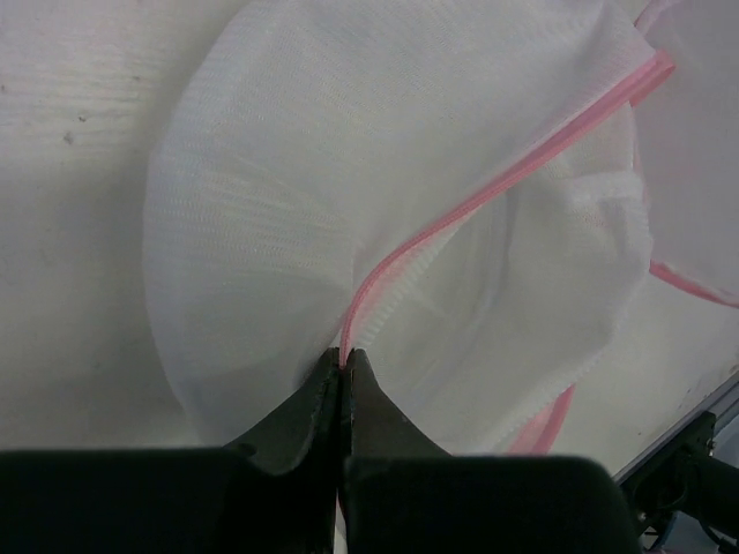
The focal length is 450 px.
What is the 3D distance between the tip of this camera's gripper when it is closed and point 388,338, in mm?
57

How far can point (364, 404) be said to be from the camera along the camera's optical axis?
0.316ft

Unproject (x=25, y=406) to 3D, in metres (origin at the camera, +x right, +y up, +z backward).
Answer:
(-0.100, -0.036, -0.127)

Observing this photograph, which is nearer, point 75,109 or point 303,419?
point 303,419

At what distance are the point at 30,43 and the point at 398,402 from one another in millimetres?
184

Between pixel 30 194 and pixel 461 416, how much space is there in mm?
201

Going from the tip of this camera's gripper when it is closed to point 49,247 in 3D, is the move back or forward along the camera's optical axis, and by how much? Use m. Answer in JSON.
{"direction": "back", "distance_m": 0.025}

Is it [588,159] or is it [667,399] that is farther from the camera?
[667,399]

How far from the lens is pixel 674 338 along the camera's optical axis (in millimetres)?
423

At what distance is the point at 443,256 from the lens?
0.701ft

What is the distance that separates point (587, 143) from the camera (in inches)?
9.42

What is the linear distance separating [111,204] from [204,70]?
0.162ft

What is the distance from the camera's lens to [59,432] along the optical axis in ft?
0.44

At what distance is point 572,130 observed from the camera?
230mm

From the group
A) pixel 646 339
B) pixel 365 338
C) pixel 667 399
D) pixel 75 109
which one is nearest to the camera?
pixel 75 109

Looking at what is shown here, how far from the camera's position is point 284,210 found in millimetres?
163

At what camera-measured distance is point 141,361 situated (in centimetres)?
14.3

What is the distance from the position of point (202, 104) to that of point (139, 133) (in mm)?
21

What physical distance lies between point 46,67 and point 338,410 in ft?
0.38

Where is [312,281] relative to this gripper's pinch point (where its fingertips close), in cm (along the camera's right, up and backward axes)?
(-1.7, 2.4, -2.5)

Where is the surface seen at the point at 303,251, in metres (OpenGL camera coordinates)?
(-0.028, 0.011, -0.169)

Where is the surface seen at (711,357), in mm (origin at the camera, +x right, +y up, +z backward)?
(379, -87, -503)

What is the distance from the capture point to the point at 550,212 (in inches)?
9.04

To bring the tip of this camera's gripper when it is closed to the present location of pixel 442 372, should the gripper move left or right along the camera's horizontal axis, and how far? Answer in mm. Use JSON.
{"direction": "right", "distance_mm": 41}

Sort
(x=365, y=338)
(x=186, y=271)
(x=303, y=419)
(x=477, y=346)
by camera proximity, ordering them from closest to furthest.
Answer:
(x=303, y=419) → (x=186, y=271) → (x=365, y=338) → (x=477, y=346)

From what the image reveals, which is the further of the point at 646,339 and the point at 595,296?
the point at 646,339

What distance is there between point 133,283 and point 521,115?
18.5cm
